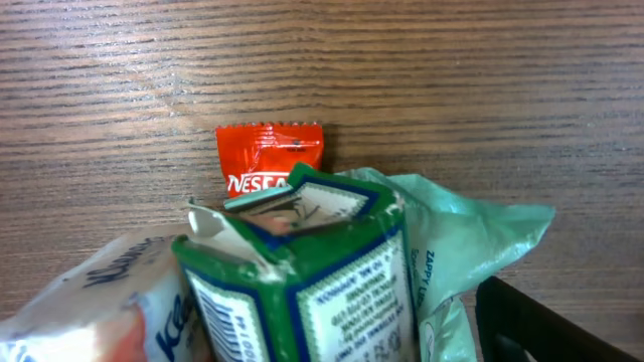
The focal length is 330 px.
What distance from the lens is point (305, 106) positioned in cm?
10.8

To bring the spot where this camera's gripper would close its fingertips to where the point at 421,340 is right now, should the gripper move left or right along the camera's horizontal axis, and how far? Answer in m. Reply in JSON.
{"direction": "right", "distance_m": 0.022}

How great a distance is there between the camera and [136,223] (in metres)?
0.12

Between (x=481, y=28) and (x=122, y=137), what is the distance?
12.4 cm

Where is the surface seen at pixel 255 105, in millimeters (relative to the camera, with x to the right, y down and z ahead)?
(-22, -25, 108)

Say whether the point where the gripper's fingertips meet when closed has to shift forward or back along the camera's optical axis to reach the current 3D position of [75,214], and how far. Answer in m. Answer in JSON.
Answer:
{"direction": "forward", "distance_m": 0.023}

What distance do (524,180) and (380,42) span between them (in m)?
0.07

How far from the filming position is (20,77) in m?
0.11

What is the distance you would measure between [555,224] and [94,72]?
0.551ft

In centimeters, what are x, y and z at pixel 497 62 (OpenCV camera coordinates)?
(5.6, -3.8, 10.4)

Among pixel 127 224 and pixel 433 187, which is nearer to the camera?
pixel 433 187

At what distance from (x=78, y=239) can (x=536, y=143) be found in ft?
0.55

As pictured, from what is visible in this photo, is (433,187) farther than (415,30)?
No

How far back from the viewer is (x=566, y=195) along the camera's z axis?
0.375ft

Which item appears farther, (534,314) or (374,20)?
(374,20)

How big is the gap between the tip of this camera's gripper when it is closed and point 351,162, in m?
0.04

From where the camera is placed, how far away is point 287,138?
103mm

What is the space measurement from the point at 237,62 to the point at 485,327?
4.13 inches

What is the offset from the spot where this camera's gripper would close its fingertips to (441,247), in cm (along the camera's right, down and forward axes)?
(2.8, -1.9, -2.2)

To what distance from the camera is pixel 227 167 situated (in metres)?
0.10

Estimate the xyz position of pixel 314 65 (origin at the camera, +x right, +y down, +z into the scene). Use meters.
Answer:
(-0.003, -0.037, 0.105)

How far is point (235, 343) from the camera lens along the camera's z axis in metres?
0.05

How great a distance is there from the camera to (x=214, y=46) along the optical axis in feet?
0.34

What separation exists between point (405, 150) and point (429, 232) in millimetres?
43

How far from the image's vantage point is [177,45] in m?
0.10
